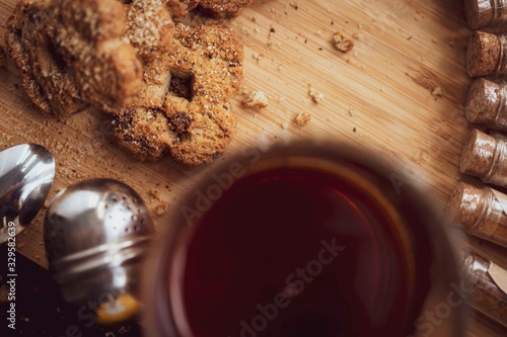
Looking through the camera, the stainless steel utensil at (97, 244) is about 36 cm away.
The round cookie at (186, 99) has a depth from the camera of 37 cm.
Measured end to end, the round cookie at (186, 99) is approximately 6 cm.
The span of the stainless steel utensil at (97, 244) from edge to edge is 4 cm.
